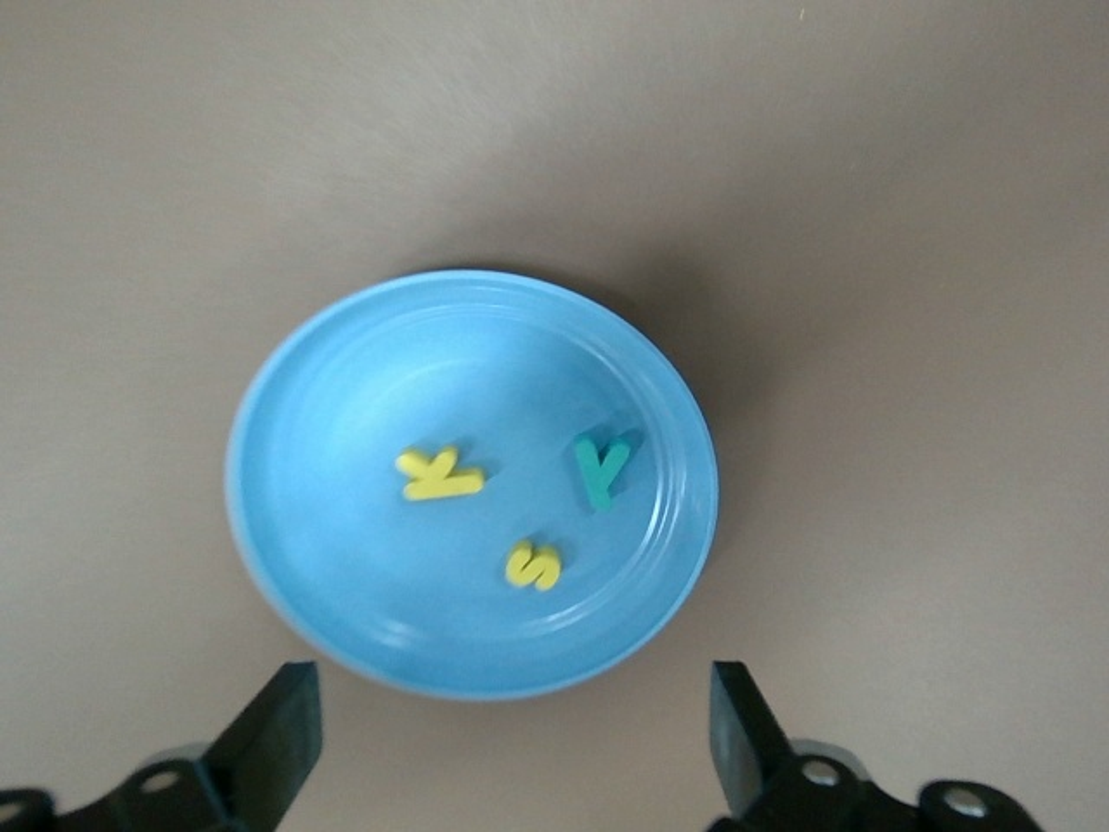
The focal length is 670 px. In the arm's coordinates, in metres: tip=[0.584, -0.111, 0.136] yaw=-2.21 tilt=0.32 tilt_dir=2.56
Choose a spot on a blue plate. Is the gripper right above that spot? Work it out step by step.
Blue plate: pixel (503, 368)
Spot straight below the gripper: (528, 446)
Offset right in the picture ≈ -0.010 m
Offset up in the picture ≈ 0.035 m
Picture right, in the arm's axes = (cos(yaw), sin(yaw)) = (cos(-2.21), sin(-2.21)) = (-0.597, -0.803)
Picture up, in the arm's axes = (-sin(yaw), cos(yaw)) = (0.803, -0.597)
Move = offset right × picture right + offset up × picture up = -0.010 × (-0.597, -0.803) + 0.035 × (0.803, -0.597) = (0.034, -0.013) m
Goal = tip + move = (0.584, -0.111) + (0.034, -0.013) = (0.618, -0.124) m
Distance to move = √(0.034² + (-0.013)²) = 0.036 m
Lined up (within 0.02 m)? 0.036 ≥ 0.02, so no
